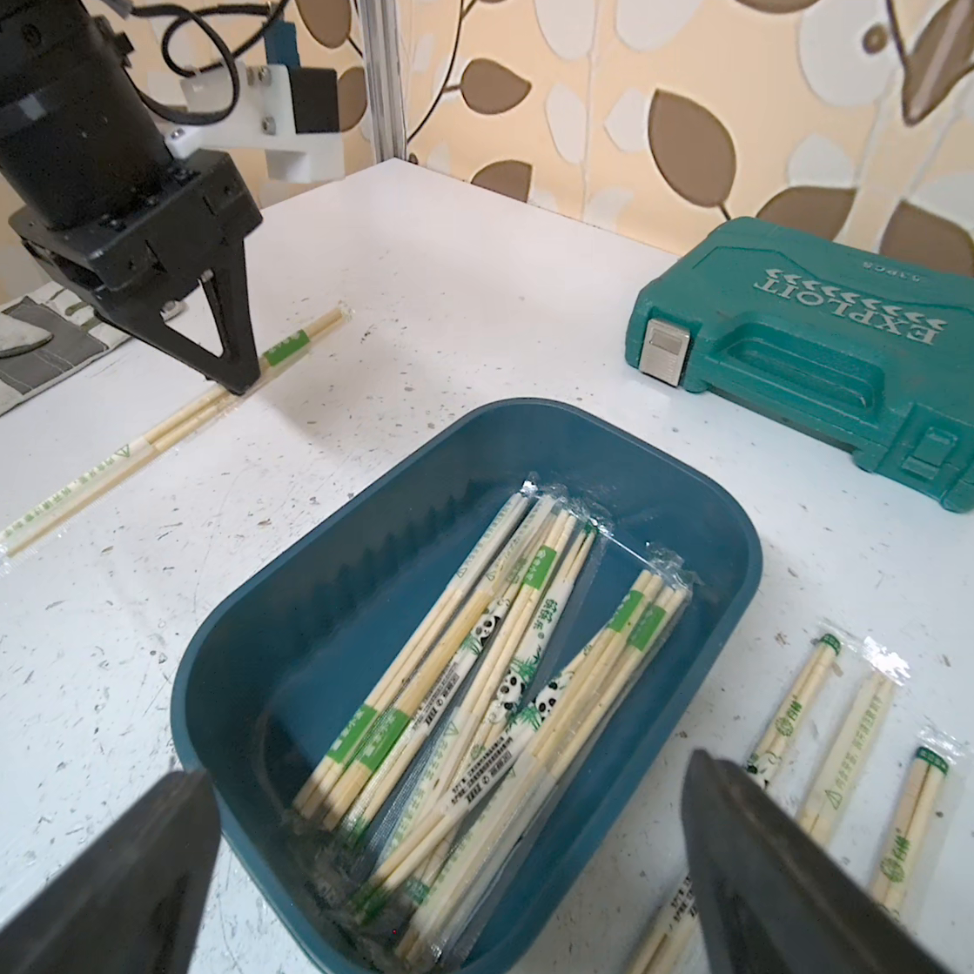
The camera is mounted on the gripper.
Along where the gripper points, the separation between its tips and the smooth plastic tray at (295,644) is 163 mm.
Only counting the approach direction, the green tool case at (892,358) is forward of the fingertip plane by 308 mm.
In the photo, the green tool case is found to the right of the gripper.
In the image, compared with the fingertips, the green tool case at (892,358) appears higher.
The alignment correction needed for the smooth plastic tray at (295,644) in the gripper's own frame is 72 mm to the left and 114 mm down.
